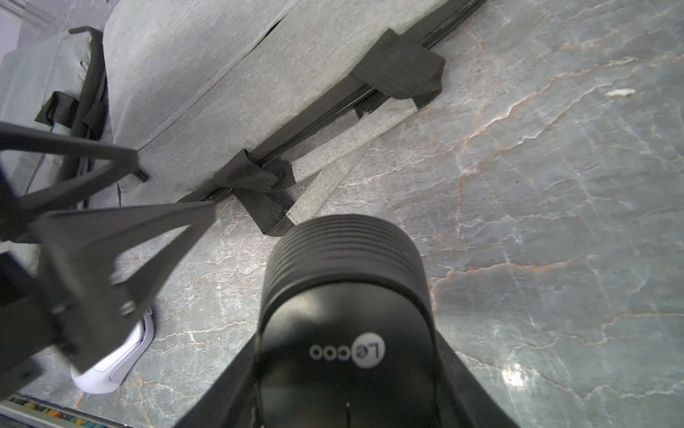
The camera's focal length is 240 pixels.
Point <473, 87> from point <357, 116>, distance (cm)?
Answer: About 8.9 cm
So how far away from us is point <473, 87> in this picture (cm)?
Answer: About 17.6 cm
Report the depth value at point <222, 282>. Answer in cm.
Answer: About 23.1 cm
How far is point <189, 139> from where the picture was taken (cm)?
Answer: About 21.4 cm
